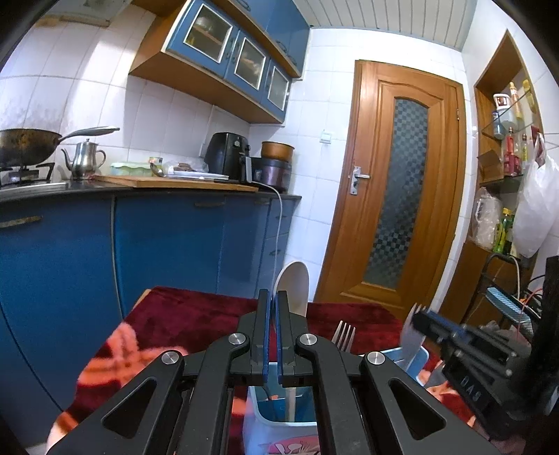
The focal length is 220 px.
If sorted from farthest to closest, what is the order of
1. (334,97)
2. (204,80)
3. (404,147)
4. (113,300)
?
(334,97)
(404,147)
(204,80)
(113,300)

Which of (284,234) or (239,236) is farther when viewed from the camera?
(284,234)

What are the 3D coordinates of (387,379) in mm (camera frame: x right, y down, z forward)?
(35, 44, 51)

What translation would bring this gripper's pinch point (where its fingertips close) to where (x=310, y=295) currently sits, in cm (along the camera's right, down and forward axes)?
(27.2, 38.6, 145.7)

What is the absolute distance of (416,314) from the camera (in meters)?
0.152

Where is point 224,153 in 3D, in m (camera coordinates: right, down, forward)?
(-0.259, -0.442, 1.029)

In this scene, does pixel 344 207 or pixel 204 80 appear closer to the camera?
pixel 204 80

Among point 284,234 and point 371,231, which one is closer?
point 371,231

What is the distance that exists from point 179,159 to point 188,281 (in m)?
0.745

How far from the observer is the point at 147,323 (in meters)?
0.282

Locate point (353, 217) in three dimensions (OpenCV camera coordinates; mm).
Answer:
(491, -140, 1284)

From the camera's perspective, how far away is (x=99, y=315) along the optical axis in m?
0.422

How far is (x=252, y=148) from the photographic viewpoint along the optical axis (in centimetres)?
161.3

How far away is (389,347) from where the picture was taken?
0.326 meters

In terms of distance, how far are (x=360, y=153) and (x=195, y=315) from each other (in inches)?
50.15

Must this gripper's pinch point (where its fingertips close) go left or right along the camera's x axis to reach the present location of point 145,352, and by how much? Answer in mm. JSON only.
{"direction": "left", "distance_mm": 176}

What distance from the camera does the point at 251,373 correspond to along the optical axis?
0.063 m

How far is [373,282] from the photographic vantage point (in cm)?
132.0

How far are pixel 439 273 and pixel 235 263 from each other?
1298 millimetres

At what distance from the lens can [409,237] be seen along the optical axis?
3.902 feet

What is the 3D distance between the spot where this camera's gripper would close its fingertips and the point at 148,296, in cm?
33.4

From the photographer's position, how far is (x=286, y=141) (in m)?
1.483

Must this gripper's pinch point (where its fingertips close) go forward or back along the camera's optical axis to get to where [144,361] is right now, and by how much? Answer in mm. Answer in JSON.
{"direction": "forward", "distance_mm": 81}

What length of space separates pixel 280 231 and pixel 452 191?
120.6 centimetres

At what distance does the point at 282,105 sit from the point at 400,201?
3.441ft

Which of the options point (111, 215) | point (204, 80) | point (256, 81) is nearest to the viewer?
point (111, 215)

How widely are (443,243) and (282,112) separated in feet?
4.706
